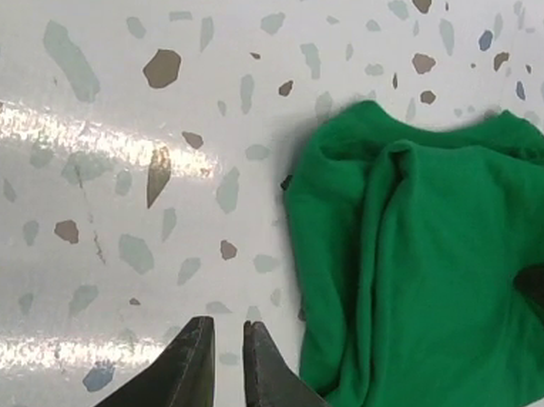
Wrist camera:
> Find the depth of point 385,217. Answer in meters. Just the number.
0.292
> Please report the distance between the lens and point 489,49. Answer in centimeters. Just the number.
37.9
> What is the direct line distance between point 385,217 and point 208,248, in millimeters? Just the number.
95
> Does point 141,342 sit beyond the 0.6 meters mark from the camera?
No.
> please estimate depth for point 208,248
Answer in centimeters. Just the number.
26.3
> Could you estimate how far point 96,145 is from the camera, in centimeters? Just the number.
22.5
